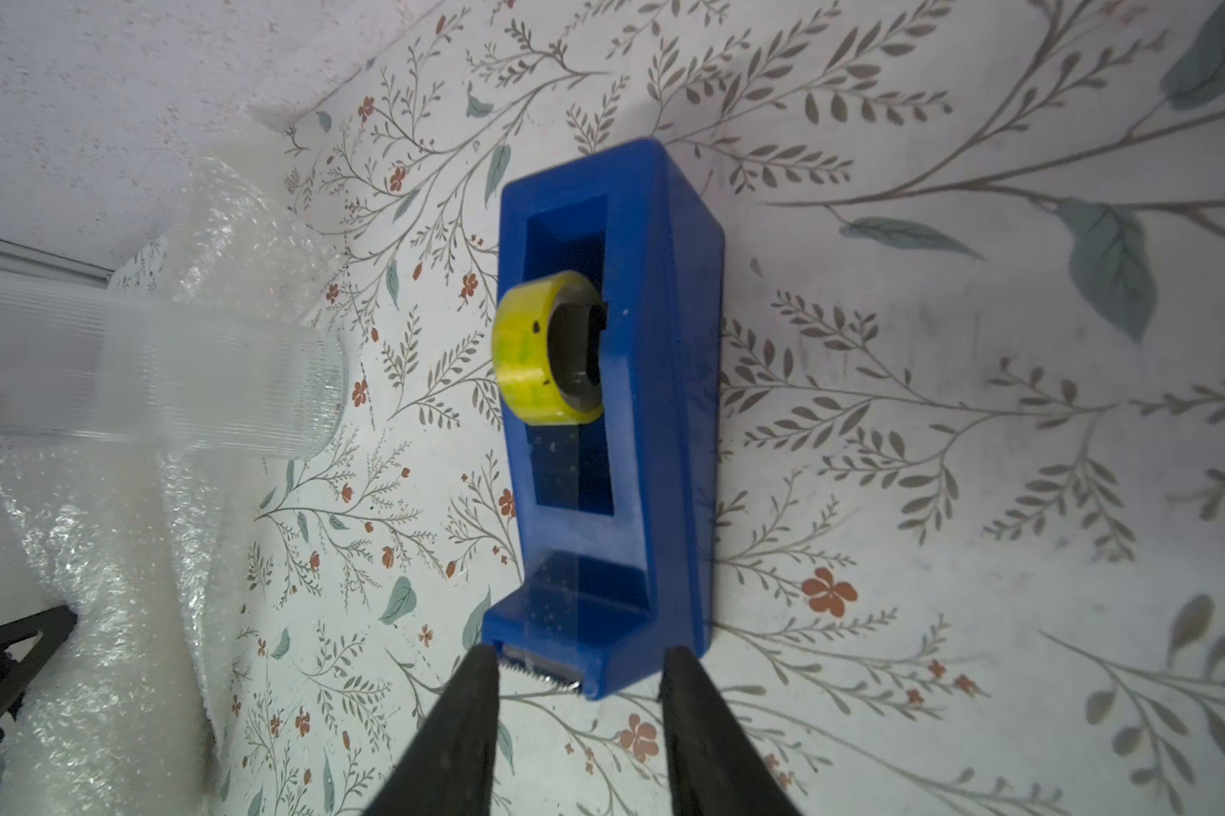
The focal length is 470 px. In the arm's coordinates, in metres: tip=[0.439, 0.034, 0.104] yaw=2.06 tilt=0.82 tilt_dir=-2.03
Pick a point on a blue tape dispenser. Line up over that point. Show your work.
Blue tape dispenser: at (638, 434)
Where the gripper would land: (684, 614)
Gap right in the image ≈ 0.000 m
Gap up in the image ≈ 0.050 m
Image right, in the arm's axes = (cos(yaw), sin(yaw)) = (cos(2.06), sin(2.06)) = (-0.470, 0.883)
Image up, in the arm's axes = (-sin(yaw), cos(yaw)) = (-0.883, -0.470)
Move = gap right × image right + gap up × image up = 0.000 × (-0.470, 0.883) + 0.050 × (-0.883, -0.470) = (-0.044, -0.024) m
New position = tip + move = (0.439, 0.034) + (-0.044, -0.024) = (0.395, 0.010) m
Length of the move = √((-0.044)² + (-0.024)²) = 0.050 m
Lined up to begin with (within 0.02 m)? 0.050 ≥ 0.02, so no
